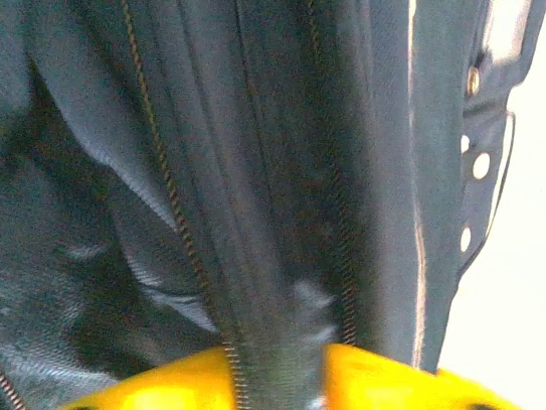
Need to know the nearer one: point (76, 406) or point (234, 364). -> point (76, 406)
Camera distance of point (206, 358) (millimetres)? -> ~81 mm
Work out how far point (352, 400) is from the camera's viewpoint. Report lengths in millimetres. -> ~65 mm
